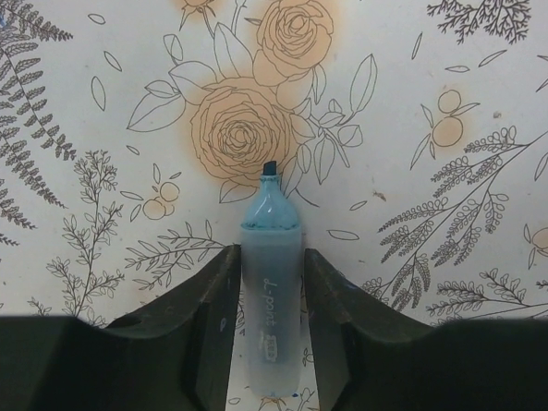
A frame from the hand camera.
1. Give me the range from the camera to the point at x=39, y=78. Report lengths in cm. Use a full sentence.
The estimated depth of the point at x=39, y=78 from the camera is 13.9 cm.
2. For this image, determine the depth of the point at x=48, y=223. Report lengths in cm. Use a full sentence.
The point at x=48, y=223 has a depth from the camera of 15.5 cm.
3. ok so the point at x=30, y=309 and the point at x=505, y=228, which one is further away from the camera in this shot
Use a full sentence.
Of the point at x=30, y=309 and the point at x=505, y=228, the one with the larger depth is the point at x=30, y=309.
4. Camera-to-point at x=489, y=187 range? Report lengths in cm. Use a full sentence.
The z-distance from the camera to the point at x=489, y=187 is 13.9 cm.
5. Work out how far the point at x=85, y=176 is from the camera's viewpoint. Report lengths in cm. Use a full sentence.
From the look of it, the point at x=85, y=176 is 14.9 cm from the camera.
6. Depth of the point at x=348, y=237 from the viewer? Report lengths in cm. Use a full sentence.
The depth of the point at x=348, y=237 is 14.8 cm.
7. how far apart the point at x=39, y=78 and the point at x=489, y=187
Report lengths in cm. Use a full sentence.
Going straight from the point at x=39, y=78 to the point at x=489, y=187 covers 17.9 cm.
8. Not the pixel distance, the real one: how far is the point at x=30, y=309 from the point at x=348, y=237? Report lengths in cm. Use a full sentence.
Measured in 3D, the distance from the point at x=30, y=309 to the point at x=348, y=237 is 15.0 cm.
